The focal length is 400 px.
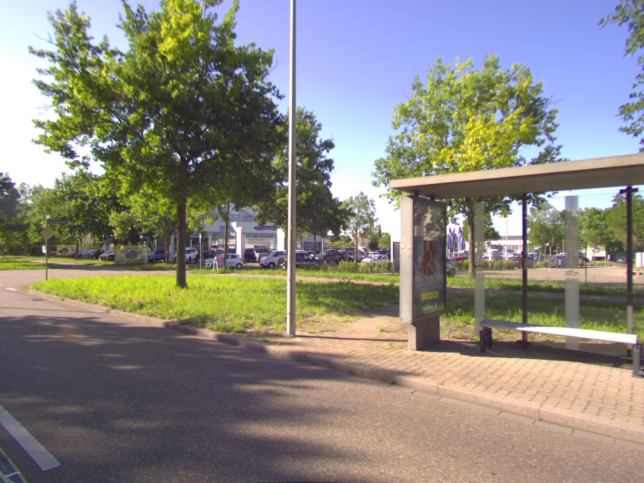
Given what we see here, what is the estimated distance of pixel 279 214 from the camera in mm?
24820

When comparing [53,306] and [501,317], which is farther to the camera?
[53,306]

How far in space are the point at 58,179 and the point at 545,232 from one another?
61325 mm

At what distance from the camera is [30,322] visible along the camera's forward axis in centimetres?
832

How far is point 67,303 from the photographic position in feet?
38.4

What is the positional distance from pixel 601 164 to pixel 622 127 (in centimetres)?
394

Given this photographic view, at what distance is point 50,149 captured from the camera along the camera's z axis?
11.4 m

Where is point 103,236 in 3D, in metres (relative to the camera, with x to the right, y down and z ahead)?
(-22.07, -0.50, 39.25)

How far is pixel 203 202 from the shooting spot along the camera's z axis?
52.0 ft

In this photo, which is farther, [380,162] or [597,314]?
[380,162]

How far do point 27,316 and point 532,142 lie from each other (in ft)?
58.1

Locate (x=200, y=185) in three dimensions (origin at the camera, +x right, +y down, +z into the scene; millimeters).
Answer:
(-3298, -1487, 10719)

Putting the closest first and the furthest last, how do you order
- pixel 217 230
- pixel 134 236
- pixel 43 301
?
pixel 43 301
pixel 134 236
pixel 217 230

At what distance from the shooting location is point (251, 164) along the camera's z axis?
1214 cm

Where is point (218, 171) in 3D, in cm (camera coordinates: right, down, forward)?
(-293, -192, 1121)

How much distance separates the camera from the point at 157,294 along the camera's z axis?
11.7m

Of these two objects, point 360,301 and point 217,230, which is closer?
point 360,301

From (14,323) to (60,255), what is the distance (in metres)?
69.7

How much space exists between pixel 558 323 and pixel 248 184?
8832 millimetres

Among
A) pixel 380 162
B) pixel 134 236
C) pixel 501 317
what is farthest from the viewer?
pixel 134 236

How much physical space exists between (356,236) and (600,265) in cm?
3451

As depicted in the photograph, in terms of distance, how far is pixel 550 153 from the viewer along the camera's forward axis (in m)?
16.1

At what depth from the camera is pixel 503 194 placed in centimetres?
654
